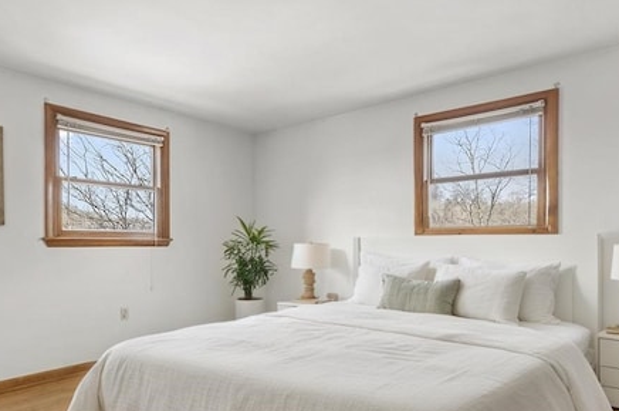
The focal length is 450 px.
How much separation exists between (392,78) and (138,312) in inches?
123

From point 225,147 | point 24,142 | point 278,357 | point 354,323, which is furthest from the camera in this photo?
point 225,147

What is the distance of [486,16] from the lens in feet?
9.28

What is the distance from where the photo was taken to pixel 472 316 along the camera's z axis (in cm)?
302

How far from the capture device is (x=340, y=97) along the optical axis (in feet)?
14.2

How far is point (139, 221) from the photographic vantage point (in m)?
4.39

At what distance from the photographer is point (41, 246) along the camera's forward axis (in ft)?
11.8

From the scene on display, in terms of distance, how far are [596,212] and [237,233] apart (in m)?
3.53

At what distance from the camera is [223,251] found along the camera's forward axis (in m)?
5.10

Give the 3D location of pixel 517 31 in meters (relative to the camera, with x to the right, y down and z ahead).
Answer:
(1.35, -1.11, 3.05)

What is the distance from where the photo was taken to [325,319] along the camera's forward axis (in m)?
2.94

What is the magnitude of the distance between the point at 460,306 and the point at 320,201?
2.18m

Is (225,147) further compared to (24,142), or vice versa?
(225,147)

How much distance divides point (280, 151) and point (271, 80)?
1549 mm

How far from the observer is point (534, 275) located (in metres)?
3.20

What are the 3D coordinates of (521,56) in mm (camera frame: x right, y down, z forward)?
(1555, -1081, 3431)

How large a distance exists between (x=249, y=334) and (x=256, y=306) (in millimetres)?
2372

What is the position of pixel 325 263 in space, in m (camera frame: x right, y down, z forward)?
(0.16, 0.60, 4.49)

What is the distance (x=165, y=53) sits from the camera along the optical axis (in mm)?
3281

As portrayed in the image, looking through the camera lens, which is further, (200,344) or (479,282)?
(479,282)

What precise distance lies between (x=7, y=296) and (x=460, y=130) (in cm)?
394

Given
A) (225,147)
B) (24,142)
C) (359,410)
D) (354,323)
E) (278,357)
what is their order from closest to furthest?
(359,410)
(278,357)
(354,323)
(24,142)
(225,147)

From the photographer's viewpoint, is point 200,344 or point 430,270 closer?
point 200,344
